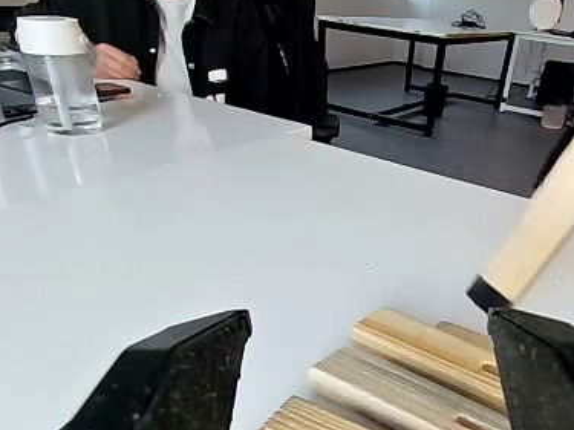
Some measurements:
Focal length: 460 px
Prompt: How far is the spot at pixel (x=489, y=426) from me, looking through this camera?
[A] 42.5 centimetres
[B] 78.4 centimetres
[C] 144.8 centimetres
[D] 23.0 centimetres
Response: D

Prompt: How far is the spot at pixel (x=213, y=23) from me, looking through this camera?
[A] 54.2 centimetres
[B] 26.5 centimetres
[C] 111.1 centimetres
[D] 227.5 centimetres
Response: C

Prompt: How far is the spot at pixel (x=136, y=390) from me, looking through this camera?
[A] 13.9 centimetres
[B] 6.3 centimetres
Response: B

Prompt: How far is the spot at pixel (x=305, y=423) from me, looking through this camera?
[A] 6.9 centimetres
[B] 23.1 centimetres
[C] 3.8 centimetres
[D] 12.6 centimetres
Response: B

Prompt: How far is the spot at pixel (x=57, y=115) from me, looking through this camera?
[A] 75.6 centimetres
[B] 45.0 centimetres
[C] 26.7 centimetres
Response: A

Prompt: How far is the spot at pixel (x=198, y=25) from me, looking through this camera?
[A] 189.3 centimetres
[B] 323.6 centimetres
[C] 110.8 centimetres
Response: C

